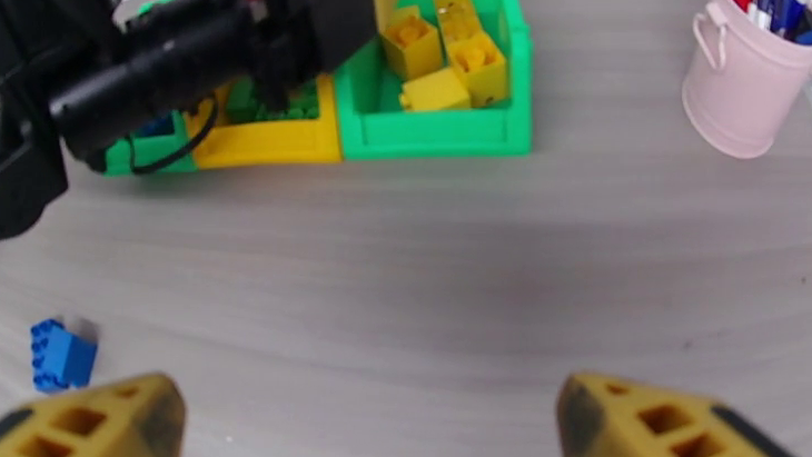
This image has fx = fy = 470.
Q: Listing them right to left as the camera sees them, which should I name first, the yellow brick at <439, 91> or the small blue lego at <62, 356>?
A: the yellow brick
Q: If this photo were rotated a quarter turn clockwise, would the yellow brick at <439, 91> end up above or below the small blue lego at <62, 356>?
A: below
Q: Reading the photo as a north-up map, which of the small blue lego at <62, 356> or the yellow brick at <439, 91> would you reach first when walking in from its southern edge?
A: the small blue lego
